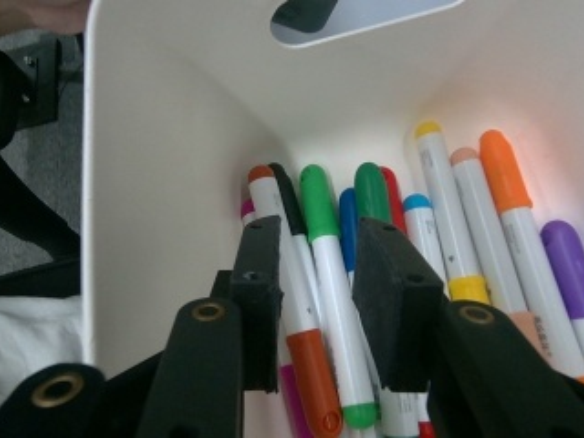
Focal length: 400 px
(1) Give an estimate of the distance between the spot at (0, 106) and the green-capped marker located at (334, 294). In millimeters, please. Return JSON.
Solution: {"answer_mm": 247}
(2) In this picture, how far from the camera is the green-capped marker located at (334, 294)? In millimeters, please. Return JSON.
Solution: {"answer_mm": 191}
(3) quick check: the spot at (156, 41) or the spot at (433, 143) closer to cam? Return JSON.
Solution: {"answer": "spot at (156, 41)"}
